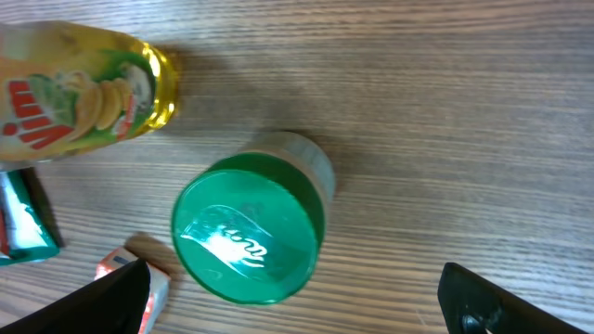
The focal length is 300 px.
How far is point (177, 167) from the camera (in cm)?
22.0
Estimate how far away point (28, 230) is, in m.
0.259
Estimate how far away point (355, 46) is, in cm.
17.3
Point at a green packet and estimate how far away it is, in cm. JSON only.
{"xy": [32, 241], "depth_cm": 26.4}
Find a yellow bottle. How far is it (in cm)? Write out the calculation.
Location: (89, 80)
Opposite edges: (89, 27), (89, 149)
Apparent size = 149 − 27 = 122 px
Actual size ≈ 6.0 cm
Depth = focal length × actual size / apparent size = 300 × 6.0 / 122 = 14.8 cm
